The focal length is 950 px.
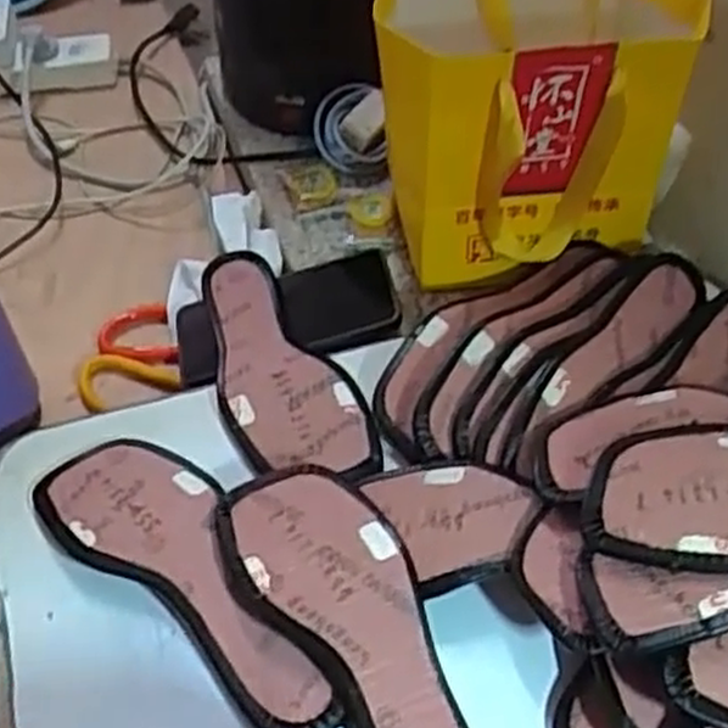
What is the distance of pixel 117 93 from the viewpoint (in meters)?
0.928

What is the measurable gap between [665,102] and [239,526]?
1.289 ft

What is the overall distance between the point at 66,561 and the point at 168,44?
0.619 m

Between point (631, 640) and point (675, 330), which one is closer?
point (631, 640)

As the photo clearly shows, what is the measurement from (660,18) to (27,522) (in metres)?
0.566

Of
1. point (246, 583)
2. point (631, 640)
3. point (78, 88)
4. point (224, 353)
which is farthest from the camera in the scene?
point (78, 88)

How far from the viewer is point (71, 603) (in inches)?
21.11

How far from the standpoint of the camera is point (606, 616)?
450mm

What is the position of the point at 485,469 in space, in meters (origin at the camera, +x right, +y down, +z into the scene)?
(0.069, 0.060, 0.536)

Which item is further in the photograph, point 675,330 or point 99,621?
point 675,330

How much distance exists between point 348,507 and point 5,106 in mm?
590

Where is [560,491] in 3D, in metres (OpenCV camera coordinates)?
(0.103, 0.066, 0.492)

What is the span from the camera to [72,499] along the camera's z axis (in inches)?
22.08

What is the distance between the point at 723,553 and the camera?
1.425 feet

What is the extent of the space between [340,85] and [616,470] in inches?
17.40

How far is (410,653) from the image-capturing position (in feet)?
1.579

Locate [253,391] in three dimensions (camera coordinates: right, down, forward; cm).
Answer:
(-7.0, 1.8, 61.2)

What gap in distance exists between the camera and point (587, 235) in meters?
0.698

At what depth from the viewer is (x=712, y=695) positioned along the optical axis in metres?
0.415

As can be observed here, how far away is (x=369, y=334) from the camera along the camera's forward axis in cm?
65.4

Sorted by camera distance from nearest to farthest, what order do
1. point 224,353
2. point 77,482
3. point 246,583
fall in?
point 246,583 → point 77,482 → point 224,353

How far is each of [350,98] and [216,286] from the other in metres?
0.209

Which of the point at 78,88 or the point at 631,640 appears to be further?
the point at 78,88
